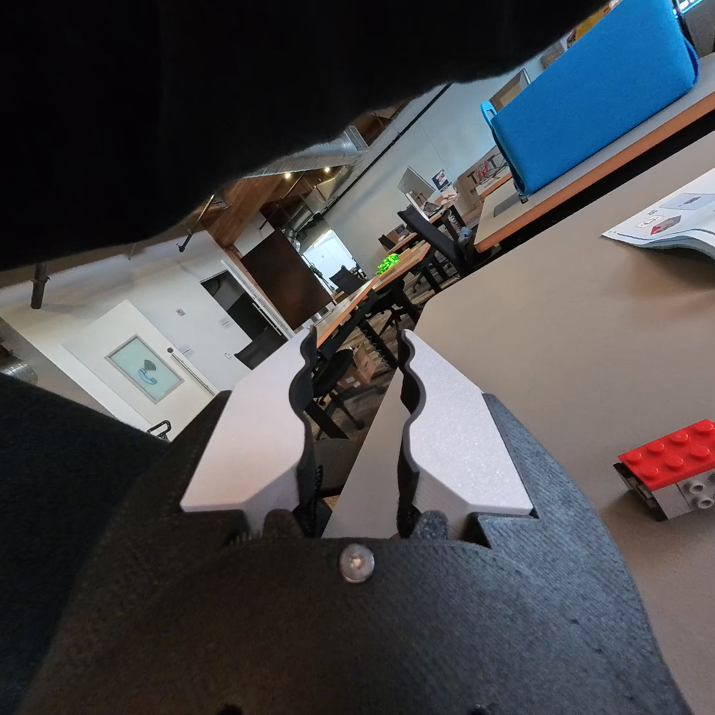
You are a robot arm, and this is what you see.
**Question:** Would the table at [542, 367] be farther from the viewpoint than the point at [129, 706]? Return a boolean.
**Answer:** True

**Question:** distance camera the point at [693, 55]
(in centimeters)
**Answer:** 71.2 cm

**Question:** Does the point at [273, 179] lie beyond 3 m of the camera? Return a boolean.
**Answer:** True

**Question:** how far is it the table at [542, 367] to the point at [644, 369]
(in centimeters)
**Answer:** 6.0 cm

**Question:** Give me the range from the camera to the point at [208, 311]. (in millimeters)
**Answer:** 4647 mm

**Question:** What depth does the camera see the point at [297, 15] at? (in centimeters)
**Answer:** 8.3 cm

